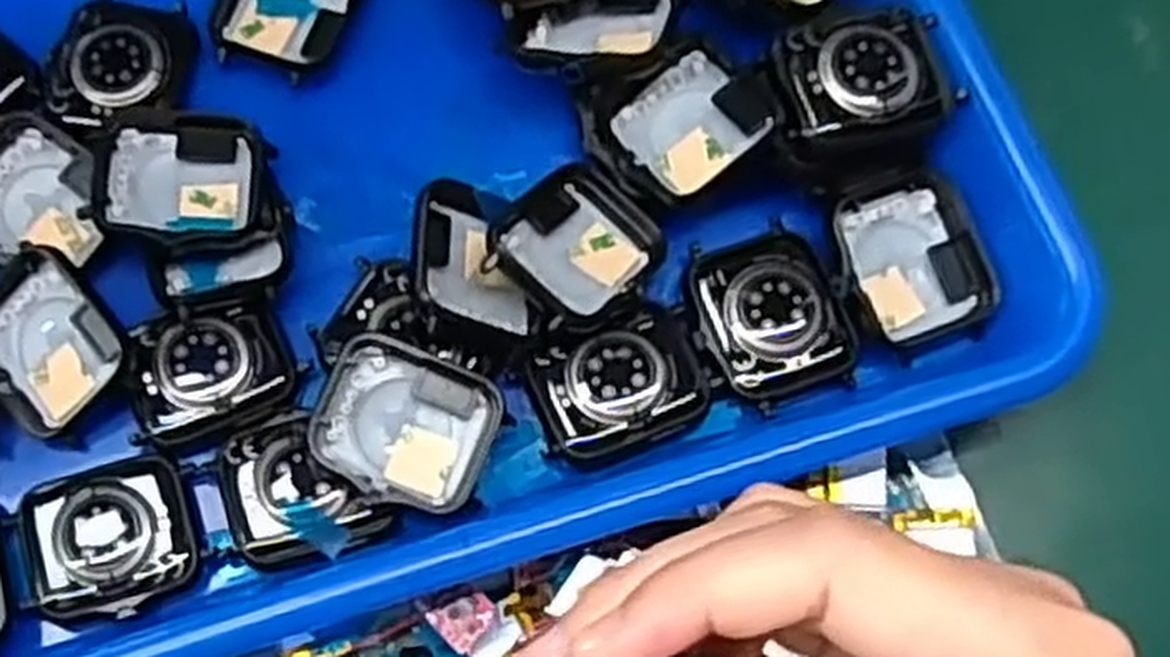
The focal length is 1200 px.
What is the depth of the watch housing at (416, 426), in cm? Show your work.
Endpoints: (319, 395), (485, 465)
True span ≈ 4.4 cm
Span in the image = sqrt((485 - 319)^2 + (465 - 395)^2) = 180 px
Distance from the camera = focal length * true span / span in the image = 1200 * 4.4 / 180 = 29.3 cm
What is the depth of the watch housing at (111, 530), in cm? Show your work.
Endpoints: (29, 563), (194, 520)
True span ≈ 4.2 cm
Span in the image = sqrt((194 - 29)^2 + (563 - 520)^2) = 171 px
Distance from the camera = focal length * true span / span in the image = 1200 * 4.2 / 171 = 29.5 cm
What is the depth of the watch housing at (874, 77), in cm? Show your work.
Endpoints: (778, 98), (943, 66)
True span ≈ 4.3 cm
Span in the image = sqrt((943 - 778)^2 + (98 - 66)^2) = 168 px
Distance from the camera = focal length * true span / span in the image = 1200 * 4.3 / 168 = 30.7 cm
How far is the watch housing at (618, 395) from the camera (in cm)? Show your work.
Endpoints: (537, 416), (695, 352)
True span ≈ 4.2 cm
Span in the image = sqrt((695 - 537)^2 + (416 - 352)^2) = 170 px
Distance from the camera = focal length * true span / span in the image = 1200 * 4.2 / 170 = 29.6 cm
